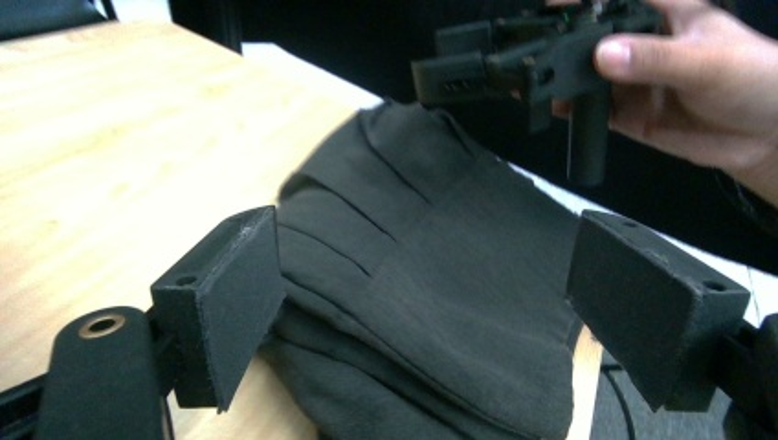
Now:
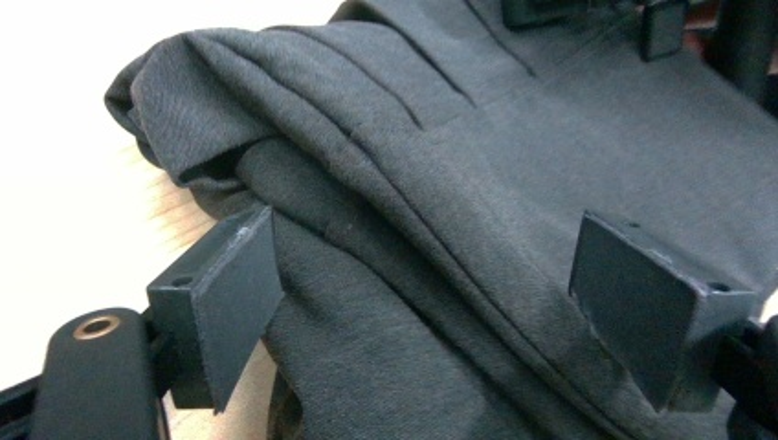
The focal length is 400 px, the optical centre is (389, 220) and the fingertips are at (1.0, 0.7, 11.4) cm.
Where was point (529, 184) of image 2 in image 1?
[437, 284]
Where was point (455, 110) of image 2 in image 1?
[385, 249]
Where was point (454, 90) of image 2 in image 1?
[381, 233]
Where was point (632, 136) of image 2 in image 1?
[494, 236]
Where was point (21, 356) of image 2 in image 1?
out of view
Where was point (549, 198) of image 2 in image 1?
[451, 291]
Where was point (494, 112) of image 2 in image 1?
[409, 240]
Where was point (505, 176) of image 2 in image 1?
[422, 285]
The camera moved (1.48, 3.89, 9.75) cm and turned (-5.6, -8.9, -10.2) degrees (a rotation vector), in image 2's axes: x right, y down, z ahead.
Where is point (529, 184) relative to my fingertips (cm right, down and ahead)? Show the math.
Match in image 1: (437, 284)
Lens distortion: small
Corrected for the turn = (437, 284) rotated by (5.6, 8.9, 10.2) degrees = (491, 259)
Shift in y = 259 - 184 = 75 px
Pixels from centre = 259 - 220 = 39 px
Depth = (focal length × move down - pixels from centre × move ahead) / shift = (400 × 3.89 - 39 × 9.75) / 75 = (1556 - 380.25) / 75 = 1175.75 / 75 = 15.7 cm
Right of the camera = (x - centre x) × depth / focal length = (529 - 389) × 15.7 / 400 = 5.5 cm
Down from the camera = (y - centre y) × depth / focal length = (184 - 220) × 15.7 / 400 = -1.4 cm
Offset = (right, down, depth) - fingertips = (5.5, -1.4, 15.7) - (1.0, 0.7, 11.4) = (4.5, -2.1, 4.3) cm
Between the fingers? no
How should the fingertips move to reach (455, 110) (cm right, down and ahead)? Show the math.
Match in image 1: (385, 249)
Lens distortion: small
Corrected for the turn = (385, 249) rotated by (5.6, 8.9, 10.2) degrees = (446, 214)
Shift in y = 214 - 110 = 104 px
Pixels from centre = 214 - 220 = -6 px
Depth = (focal length × move down - pixels from centre × move ahead) / shift = (400 × 3.89 - (-6) × 9.75) / 104 = (1556 - (-58.5)) / 104 = 1614.5 / 104 = 15.5 cm
Right of the camera = (x - centre x) × depth / focal length = (455 - 389) × 15.5 / 400 = 2.6 cm
Down from the camera = (y - centre y) × depth / focal length = (110 - 220) × 15.5 / 400 = -4.3 cm
Offset = (right, down, depth) - fingertips = (2.6, -4.3, 15.5) - (1.0, 0.7, 11.4) = (1.6, -5.0, 4.1) cm
Between the fingers? no
